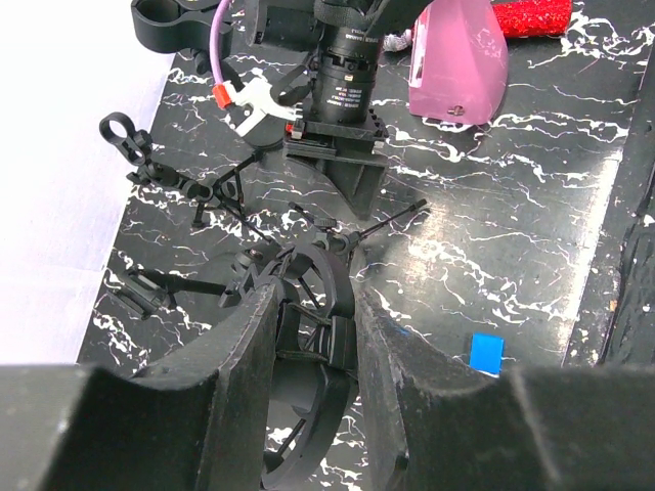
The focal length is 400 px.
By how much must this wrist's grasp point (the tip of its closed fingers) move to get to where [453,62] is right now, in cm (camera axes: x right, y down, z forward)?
(14.3, -21.4, 26.9)

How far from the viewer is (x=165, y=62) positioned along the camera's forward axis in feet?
2.33

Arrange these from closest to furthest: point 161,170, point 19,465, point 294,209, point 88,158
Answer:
point 19,465 < point 161,170 < point 294,209 < point 88,158

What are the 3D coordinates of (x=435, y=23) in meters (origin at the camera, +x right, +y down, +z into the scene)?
(0.110, -0.214, 0.377)

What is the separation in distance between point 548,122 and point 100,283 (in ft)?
2.42

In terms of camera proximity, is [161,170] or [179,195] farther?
[179,195]

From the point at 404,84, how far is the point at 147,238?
481 mm

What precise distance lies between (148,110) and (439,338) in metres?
0.61

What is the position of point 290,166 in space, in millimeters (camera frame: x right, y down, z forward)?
(-45, -124, 604)

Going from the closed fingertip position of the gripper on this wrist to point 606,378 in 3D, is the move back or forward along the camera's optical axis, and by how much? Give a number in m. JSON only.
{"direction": "back", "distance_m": 0.115}

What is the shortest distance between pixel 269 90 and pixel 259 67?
12.43 inches

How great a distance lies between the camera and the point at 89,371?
1.34 inches

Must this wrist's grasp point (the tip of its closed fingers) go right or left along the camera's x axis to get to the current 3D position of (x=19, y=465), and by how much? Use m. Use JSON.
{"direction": "left", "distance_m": 0.020}

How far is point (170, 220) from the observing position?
671 mm

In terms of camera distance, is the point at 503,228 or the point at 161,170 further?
the point at 503,228

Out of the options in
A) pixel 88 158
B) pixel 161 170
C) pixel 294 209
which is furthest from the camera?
pixel 88 158

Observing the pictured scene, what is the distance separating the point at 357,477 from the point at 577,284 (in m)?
0.47

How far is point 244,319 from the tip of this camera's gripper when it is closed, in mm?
45

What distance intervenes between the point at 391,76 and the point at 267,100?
0.27 meters

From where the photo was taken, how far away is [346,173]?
395 mm

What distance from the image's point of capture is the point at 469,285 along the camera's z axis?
0.49 m

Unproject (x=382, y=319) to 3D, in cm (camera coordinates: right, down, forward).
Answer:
(1.7, 2.0, 11.1)

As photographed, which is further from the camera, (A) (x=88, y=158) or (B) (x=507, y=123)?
(A) (x=88, y=158)

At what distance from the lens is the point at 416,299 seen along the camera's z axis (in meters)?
0.51

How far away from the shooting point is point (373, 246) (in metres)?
0.54

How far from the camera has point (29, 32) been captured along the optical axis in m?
0.52

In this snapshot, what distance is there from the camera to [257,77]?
64.9 cm
